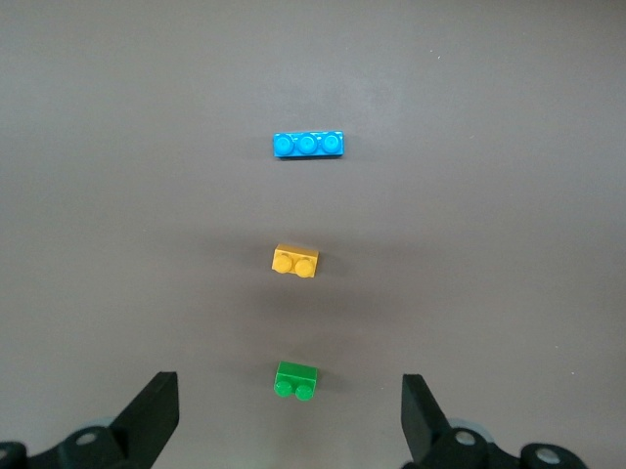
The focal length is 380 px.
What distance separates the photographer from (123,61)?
0.53m

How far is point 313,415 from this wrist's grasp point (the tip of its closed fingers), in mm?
531

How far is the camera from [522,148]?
53.9 centimetres

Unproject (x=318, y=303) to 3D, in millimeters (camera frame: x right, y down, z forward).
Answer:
(4, 102, 596)

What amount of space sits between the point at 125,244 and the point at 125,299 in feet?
0.30

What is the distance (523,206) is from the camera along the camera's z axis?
0.56 metres

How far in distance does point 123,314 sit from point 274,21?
1.636 ft

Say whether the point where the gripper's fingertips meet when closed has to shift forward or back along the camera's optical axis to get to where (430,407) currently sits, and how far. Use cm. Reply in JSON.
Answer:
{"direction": "back", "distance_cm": 3.8}

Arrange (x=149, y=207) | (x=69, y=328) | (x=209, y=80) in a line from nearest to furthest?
1. (x=209, y=80)
2. (x=149, y=207)
3. (x=69, y=328)

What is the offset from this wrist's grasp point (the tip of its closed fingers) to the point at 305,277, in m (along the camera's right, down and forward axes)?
(-0.005, -0.007, 0.386)

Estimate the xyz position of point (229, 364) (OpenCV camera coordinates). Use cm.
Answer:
(-14.3, 20.8, 62.3)

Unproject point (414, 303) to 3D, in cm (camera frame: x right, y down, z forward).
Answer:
(15.3, 10.1, 59.2)

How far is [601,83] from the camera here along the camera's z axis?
518 mm

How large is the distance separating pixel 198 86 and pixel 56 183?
0.26 m

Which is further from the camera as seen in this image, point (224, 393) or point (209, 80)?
point (224, 393)

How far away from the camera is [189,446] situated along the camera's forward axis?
659 millimetres

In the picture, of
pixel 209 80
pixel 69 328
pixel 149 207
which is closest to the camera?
pixel 209 80

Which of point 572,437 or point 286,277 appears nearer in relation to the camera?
point 286,277

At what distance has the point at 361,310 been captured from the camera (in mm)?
597

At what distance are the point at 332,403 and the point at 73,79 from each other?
63.3cm

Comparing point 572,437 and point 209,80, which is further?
point 572,437

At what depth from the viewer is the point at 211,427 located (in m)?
0.65

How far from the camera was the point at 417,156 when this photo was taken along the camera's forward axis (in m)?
0.55

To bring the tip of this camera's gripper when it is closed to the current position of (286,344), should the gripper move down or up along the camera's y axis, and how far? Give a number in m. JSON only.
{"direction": "down", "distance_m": 0.109}

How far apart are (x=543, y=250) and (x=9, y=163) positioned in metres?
0.81

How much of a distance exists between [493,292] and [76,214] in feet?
2.14

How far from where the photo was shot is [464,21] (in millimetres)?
507
